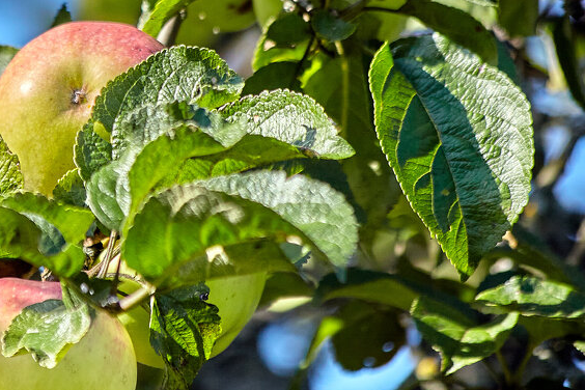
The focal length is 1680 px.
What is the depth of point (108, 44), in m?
0.562
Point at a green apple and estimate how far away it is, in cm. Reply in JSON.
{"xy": [20, 384], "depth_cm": 47.7}
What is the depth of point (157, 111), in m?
0.505
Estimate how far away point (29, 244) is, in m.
0.498
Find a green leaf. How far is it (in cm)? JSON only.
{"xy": [454, 142], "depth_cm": 56.2}
